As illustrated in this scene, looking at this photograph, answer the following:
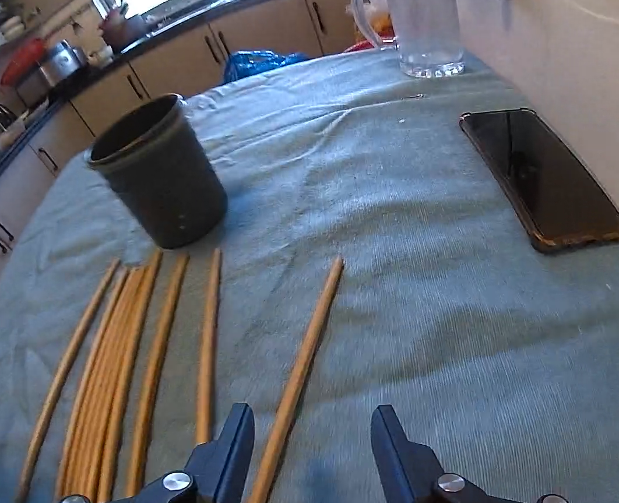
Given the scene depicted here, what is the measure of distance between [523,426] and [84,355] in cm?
29.3

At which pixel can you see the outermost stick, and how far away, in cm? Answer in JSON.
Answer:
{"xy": [282, 418], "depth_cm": 15.9}

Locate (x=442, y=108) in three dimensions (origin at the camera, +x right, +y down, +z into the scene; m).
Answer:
(0.127, -0.146, 0.316)

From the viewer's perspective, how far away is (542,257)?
0.603ft

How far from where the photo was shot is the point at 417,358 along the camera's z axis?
0.166m

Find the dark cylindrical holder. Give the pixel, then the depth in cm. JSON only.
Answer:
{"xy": [159, 175], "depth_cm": 22.6}

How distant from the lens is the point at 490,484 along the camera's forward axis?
11.5cm

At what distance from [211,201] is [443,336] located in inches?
7.61

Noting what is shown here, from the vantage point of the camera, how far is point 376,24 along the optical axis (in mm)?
959

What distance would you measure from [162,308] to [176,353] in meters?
0.044

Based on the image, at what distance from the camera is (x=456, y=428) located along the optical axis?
13.7 cm

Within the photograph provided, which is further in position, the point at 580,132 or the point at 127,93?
the point at 127,93

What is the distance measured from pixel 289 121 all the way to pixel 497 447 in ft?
1.118

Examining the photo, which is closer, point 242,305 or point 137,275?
point 242,305

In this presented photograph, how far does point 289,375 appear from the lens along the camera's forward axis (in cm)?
17.8

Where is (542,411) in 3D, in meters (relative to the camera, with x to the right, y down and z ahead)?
(0.110, 0.069, 0.129)

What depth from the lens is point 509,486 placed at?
0.366ft

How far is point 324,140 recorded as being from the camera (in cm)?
31.7

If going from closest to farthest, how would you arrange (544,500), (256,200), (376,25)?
(544,500) → (256,200) → (376,25)
